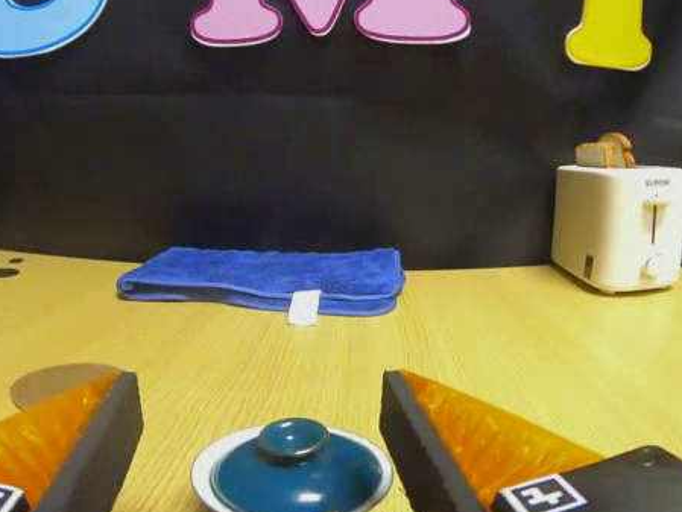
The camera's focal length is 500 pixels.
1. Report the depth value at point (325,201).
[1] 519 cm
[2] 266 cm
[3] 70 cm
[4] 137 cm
[3]
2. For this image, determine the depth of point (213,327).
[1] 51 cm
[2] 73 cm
[1]
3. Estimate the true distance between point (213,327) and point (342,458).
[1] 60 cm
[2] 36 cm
[2]
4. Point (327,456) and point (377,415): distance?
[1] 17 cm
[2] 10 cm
[1]
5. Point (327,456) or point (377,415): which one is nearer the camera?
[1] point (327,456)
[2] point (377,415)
[1]
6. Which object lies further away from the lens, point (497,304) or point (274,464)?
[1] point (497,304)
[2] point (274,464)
[1]
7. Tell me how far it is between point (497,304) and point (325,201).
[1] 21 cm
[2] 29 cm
[2]
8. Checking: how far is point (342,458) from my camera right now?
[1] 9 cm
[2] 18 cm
[2]
